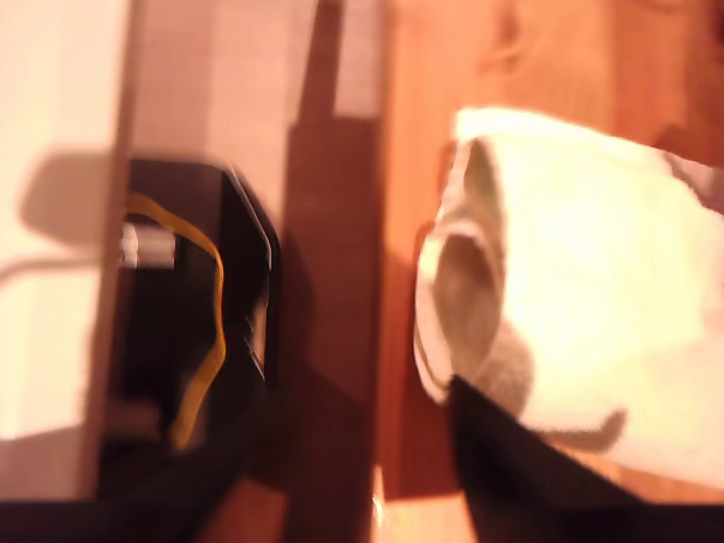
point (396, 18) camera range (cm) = 20.4
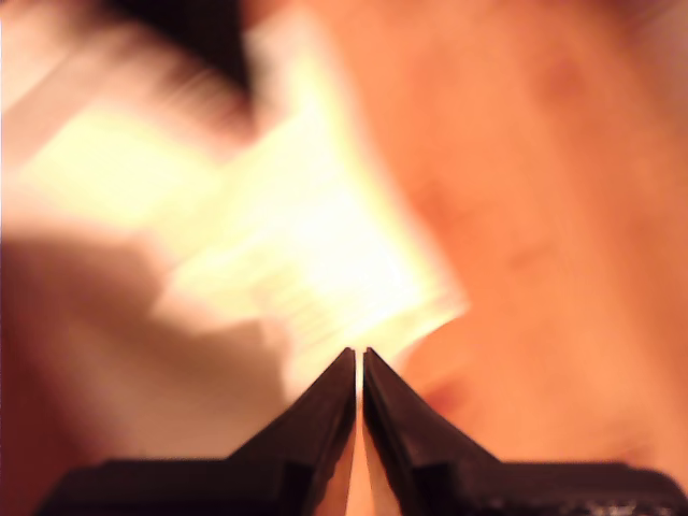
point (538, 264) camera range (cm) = 36.7
